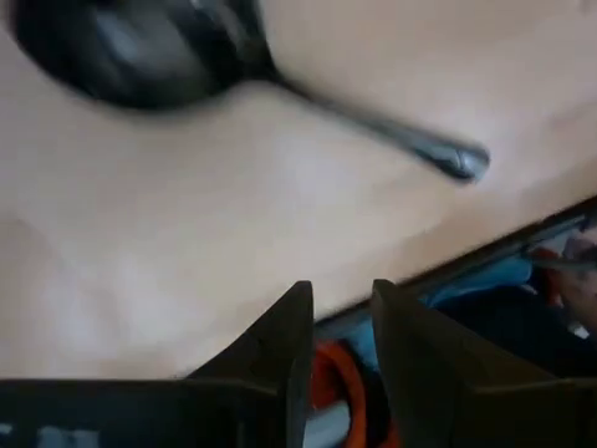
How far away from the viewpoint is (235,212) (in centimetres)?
15.2

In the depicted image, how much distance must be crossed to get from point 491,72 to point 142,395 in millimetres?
158

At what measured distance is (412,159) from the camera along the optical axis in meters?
0.169

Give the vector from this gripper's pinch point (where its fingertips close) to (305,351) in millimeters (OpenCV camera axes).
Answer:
(-9, 5, -30)

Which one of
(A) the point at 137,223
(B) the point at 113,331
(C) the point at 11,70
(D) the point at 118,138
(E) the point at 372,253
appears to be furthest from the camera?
(E) the point at 372,253

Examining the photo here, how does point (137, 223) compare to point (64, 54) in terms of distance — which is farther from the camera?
point (137, 223)

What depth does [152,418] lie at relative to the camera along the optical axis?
35 millimetres

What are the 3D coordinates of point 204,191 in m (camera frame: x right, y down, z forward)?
(-0.032, -0.011, 0.138)

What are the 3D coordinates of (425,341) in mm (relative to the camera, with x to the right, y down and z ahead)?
(22, 20, 68)

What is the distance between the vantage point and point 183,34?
0.097m

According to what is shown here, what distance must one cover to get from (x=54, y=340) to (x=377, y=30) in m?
0.173

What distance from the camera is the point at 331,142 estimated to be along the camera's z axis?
14.4 cm

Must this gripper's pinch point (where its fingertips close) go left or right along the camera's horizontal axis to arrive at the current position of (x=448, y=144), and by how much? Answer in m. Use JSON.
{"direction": "right", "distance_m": 0.053}

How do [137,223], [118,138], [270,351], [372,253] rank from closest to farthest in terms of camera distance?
[270,351], [118,138], [137,223], [372,253]

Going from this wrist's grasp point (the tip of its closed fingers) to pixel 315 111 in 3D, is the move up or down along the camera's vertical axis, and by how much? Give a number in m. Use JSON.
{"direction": "up", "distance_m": 0.057}

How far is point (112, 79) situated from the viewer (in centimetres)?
9.9

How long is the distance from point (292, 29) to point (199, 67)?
2.7cm

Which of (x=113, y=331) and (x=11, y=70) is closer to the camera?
(x=11, y=70)

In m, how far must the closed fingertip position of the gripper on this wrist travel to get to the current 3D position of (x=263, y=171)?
0.055

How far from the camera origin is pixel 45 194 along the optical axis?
115 mm

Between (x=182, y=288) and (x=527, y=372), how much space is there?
14.5cm

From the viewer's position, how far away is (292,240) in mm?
180

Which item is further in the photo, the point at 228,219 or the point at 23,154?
the point at 228,219

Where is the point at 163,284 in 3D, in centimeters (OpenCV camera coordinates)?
(-5.7, 2.5, 16.8)

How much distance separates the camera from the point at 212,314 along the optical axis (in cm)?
19.9

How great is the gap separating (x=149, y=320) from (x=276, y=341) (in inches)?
5.28

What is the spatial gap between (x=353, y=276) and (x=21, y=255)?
0.157 meters
